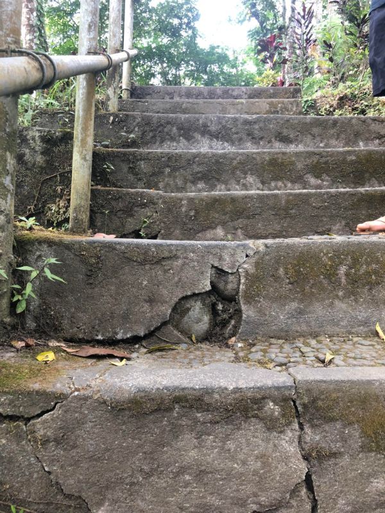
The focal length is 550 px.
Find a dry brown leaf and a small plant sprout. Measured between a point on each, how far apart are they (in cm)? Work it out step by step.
Dry brown leaf: at (95, 352), depth ≈ 110.0 cm
Small plant sprout: at (28, 287), depth ≈ 107.4 cm
Difference across the image ≈ 18.1 cm
Depth difference = 110.0 - 107.4 = 2.6 cm
Total distance = sqrt(difference across the image^2 + depth difference^2) = sqrt(18.1^2 + 2.6^2) = 18.3 cm
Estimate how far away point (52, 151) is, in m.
1.468
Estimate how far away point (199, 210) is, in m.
1.462
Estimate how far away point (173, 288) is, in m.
1.171
